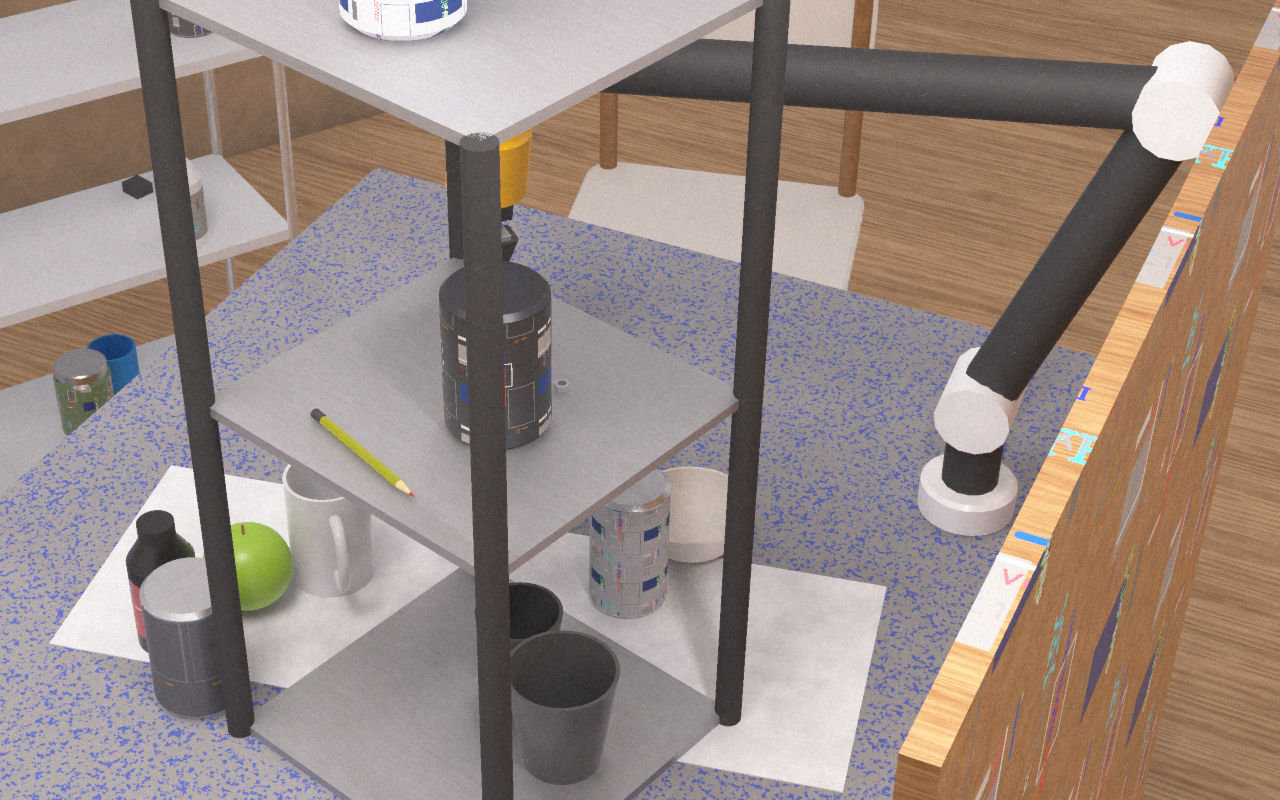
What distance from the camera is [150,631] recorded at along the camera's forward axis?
1603 millimetres

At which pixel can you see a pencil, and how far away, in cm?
[360,450], 139.9 cm

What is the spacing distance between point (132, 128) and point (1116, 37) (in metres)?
2.202

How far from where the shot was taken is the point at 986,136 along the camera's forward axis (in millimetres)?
4359

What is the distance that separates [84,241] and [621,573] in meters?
1.406

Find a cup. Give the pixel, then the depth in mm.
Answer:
(562, 683), 1612 mm

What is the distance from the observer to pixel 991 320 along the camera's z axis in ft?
12.473

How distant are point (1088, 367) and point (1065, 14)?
2.953 m

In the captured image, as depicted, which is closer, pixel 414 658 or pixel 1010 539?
pixel 1010 539

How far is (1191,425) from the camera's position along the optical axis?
1.661 meters

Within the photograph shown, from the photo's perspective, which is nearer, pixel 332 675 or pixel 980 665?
pixel 980 665

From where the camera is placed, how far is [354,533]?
173.6cm

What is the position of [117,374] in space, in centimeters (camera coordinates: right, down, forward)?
(-75.1, -3.7, 299.7)

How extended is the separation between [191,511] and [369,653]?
0.259m

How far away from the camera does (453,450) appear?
1.413 m

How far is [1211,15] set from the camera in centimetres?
484.8

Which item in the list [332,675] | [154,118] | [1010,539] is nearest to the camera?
[1010,539]

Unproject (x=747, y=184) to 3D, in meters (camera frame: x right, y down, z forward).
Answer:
(0.070, -0.141, 1.367)

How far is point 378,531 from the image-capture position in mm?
1837
